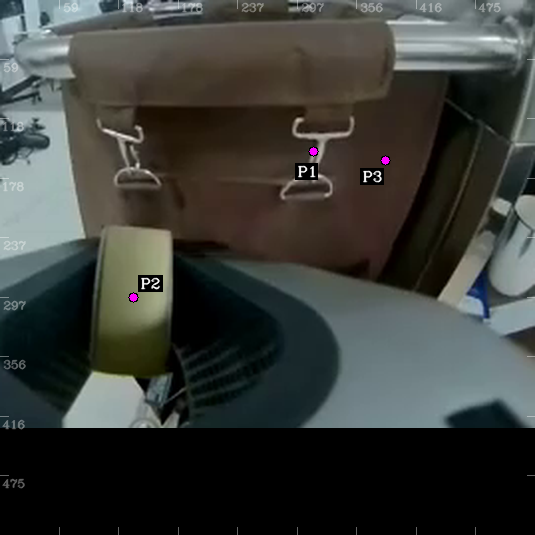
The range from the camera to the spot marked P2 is 7 centimeters.
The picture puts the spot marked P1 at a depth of 17 centimeters.
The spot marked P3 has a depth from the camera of 20 centimeters.
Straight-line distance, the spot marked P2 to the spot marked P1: 13 centimeters.
